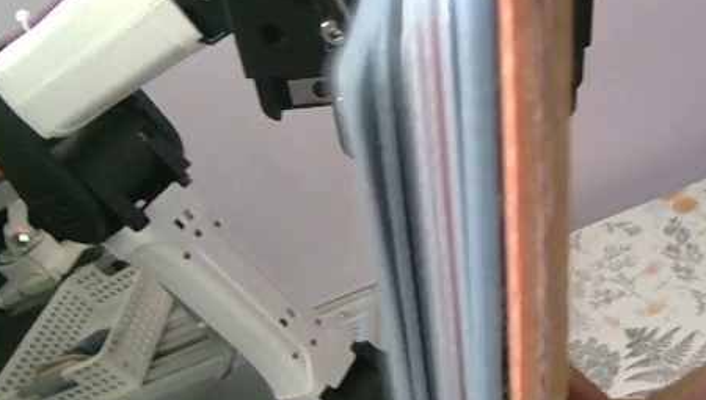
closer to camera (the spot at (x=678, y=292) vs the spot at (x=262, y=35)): spot at (x=262, y=35)
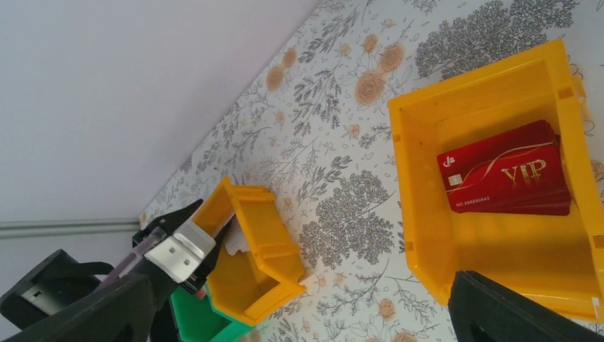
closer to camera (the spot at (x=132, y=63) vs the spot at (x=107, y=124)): spot at (x=132, y=63)
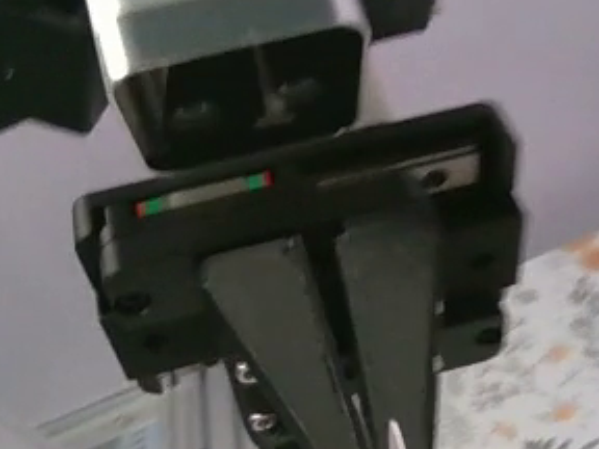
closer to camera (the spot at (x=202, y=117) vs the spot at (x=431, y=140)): spot at (x=202, y=117)
